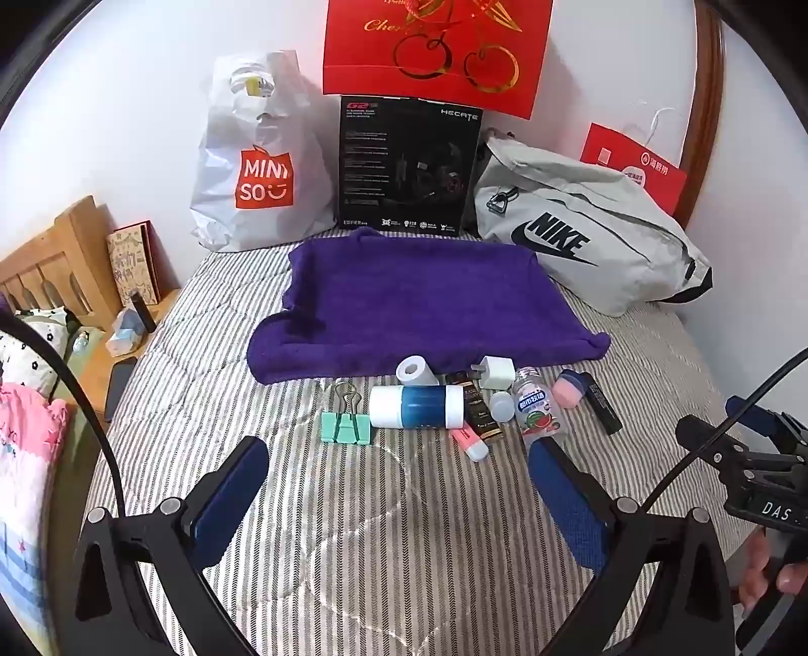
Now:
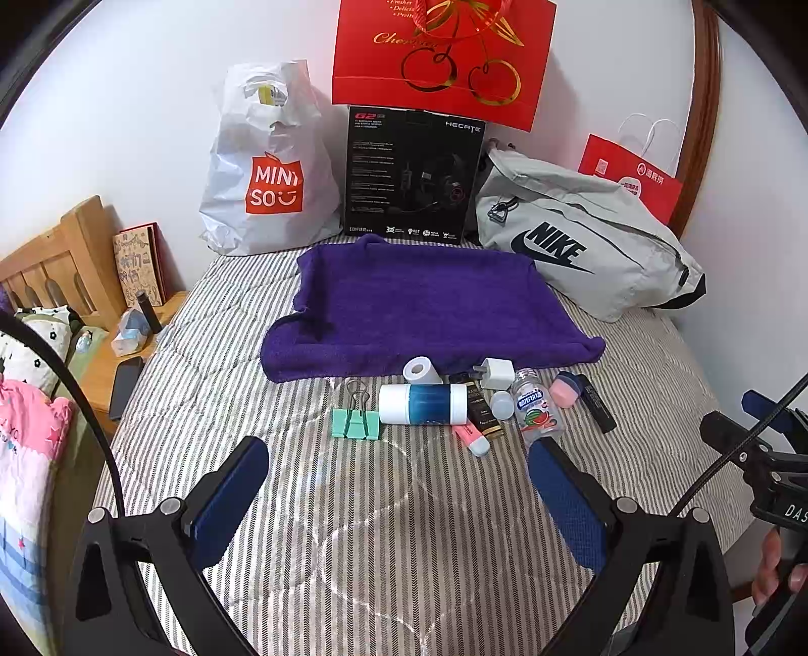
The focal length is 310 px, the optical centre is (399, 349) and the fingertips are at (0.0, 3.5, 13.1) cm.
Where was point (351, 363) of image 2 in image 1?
[342, 363]
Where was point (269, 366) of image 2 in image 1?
[256, 367]
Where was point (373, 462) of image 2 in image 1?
[364, 468]
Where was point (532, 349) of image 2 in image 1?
[533, 346]
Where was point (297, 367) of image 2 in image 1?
[285, 368]
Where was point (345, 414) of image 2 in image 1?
[334, 417]
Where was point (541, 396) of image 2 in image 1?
[543, 397]
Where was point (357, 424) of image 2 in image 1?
[347, 428]
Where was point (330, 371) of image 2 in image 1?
[320, 372]
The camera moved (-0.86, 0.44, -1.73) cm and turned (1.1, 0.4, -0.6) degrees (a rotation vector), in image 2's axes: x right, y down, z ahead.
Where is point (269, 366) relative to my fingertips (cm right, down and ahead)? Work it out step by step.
In image 1: (256, 367)
Lens distortion: too large to triangulate
Depth ≈ 28.1 cm
Right of the camera ≈ -12.6 cm
Down from the camera ≈ 1.6 cm
Offset = (right, down, depth) - fingertips = (-12.6, 1.6, 28.1) - (0.0, 3.5, 13.1) = (-12.6, -1.9, 15.0) cm
Between the fingers? no
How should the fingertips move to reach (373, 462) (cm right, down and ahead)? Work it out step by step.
In image 1: (364, 468)
Lens distortion: too large to triangulate
Depth ≈ 25.1 cm
Right of the camera ≈ -2.2 cm
Down from the camera ≈ 9.6 cm
Offset = (right, down, depth) - fingertips = (-2.2, 9.6, 25.1) - (0.0, 3.5, 13.1) = (-2.2, 6.1, 12.0) cm
Between the fingers? no
